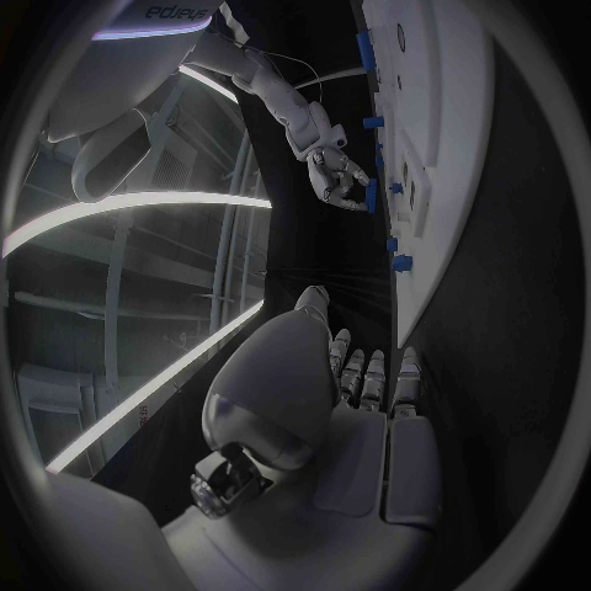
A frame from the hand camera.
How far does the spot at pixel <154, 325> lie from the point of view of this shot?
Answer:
approximately 61.5in
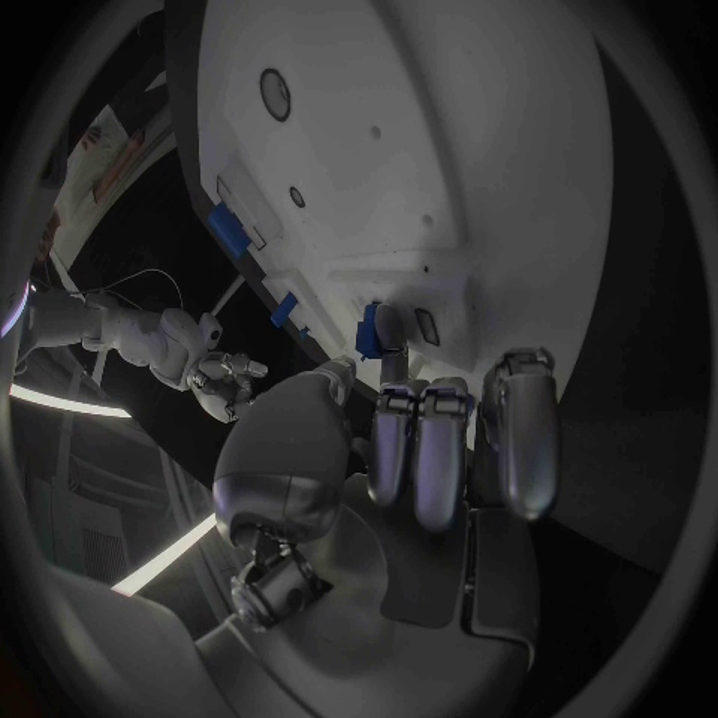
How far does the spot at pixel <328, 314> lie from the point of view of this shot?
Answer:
approximately 9.4in
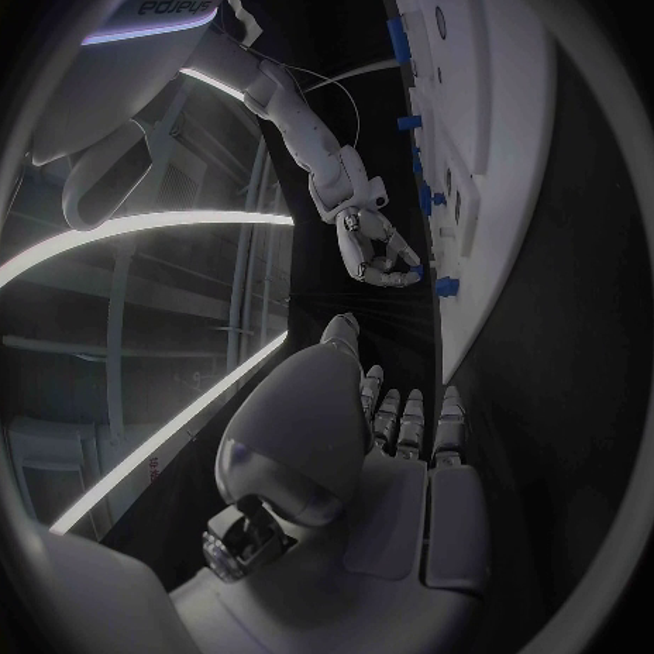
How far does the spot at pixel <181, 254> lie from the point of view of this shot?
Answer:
approximately 60.9in
